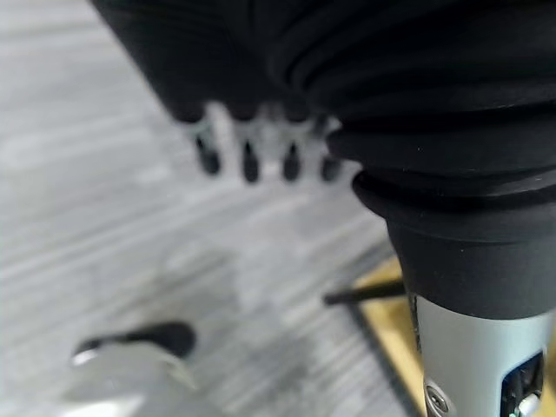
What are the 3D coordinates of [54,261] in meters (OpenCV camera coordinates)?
(-0.375, 0.060, 0.445)

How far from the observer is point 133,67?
1.897 ft

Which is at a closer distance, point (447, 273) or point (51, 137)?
point (447, 273)

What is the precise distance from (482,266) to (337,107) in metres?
0.08

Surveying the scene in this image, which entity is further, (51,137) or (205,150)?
(51,137)

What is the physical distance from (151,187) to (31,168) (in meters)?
0.19

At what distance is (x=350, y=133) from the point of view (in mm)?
92

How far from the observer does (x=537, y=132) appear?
0.228 ft

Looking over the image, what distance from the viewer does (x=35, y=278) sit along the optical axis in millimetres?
429

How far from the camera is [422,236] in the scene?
0.10 metres

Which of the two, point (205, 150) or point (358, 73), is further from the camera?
point (205, 150)

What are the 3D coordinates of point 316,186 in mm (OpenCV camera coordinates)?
(80, -92, 661)

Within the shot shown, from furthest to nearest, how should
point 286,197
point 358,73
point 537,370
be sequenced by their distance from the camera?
point 286,197, point 537,370, point 358,73

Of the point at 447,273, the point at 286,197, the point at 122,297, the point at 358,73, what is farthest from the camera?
the point at 286,197

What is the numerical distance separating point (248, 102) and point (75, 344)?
50.1cm

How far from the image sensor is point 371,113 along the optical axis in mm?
86

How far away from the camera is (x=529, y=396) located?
5.54 inches

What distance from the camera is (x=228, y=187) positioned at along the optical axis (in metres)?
0.59

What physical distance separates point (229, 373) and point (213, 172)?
0.43 meters

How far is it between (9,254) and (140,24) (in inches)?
21.48

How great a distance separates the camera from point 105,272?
46.2cm

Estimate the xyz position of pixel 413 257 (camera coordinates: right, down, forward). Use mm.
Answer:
(50, 13, 105)

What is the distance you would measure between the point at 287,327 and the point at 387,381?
0.23 m
